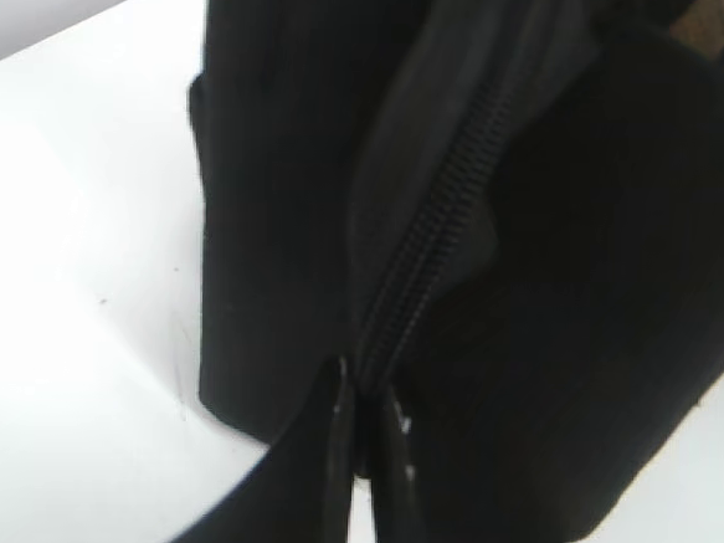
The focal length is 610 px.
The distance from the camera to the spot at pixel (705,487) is 20.8 cm.
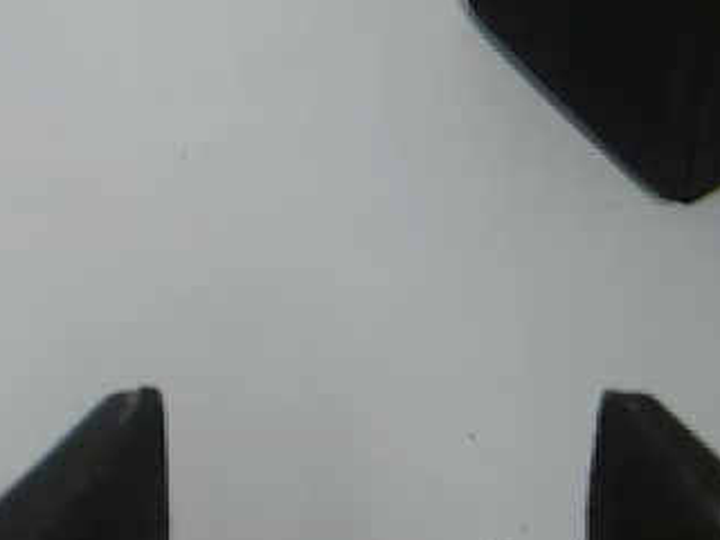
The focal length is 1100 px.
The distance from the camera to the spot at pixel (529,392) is 37.4 cm.
